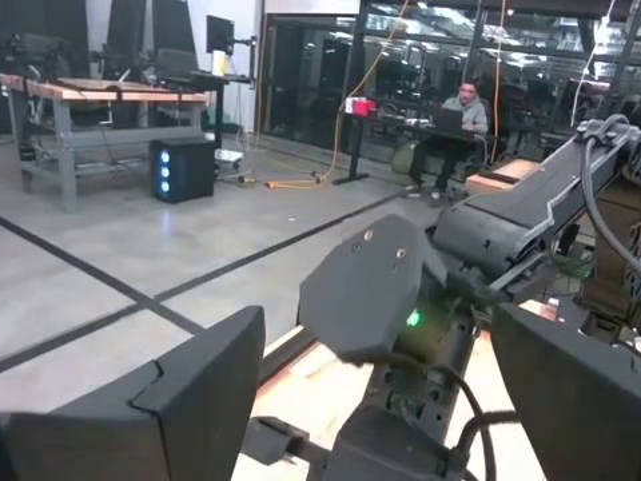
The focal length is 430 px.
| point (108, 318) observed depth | 2.13 metres |
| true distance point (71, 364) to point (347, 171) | 3.83 metres |
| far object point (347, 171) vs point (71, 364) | point (347, 171) |
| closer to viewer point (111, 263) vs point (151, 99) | point (111, 263) |
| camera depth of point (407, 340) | 0.23 metres |
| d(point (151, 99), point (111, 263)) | 1.53 metres |
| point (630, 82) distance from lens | 3.18 metres |
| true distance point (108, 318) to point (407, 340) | 2.20 metres |
